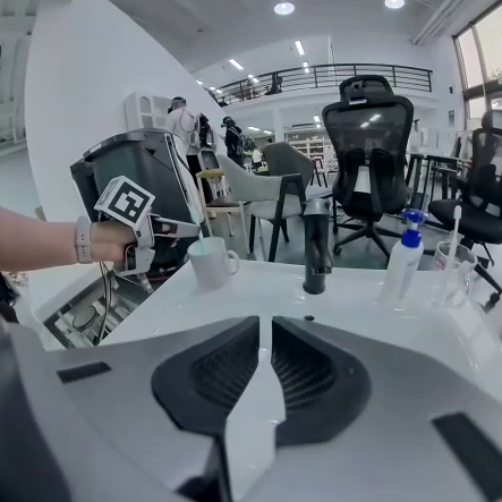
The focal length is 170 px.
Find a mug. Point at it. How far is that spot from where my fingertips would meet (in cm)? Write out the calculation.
Where the fingertips would meet: at (253, 315), depth ≈ 10.7 cm
Mug: at (207, 263), depth ≈ 33.0 cm
Ahead = object depth - fingertip depth = 33.0 - 10.7 = 22.3 cm
Right of the fingertips ≈ -10.7 cm
Down from the fingertips ≈ 0.4 cm
Distance = sqrt(ahead^2 + right^2 + down^2) = sqrt(22.3^2 + (-10.7)^2 + 0.4^2) = 24.7 cm
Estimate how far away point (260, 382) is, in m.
0.184
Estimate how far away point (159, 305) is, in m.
0.320
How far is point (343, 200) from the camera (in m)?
1.032
